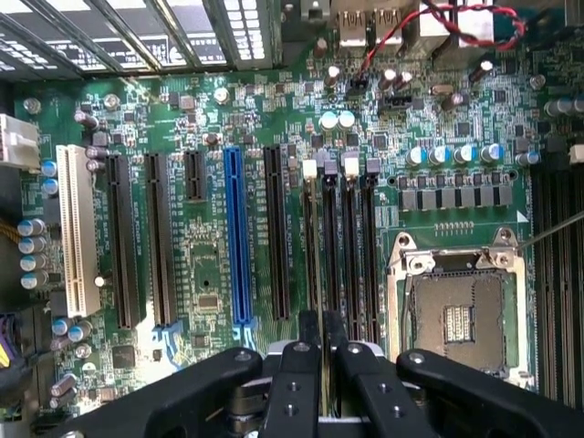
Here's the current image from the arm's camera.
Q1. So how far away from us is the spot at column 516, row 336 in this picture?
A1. about 19.7cm

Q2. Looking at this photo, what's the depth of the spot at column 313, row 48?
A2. about 18.9cm

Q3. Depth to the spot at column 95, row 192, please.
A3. about 19.1cm

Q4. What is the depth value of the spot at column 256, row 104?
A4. about 19.3cm

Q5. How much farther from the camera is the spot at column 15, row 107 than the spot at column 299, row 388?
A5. about 10.4cm

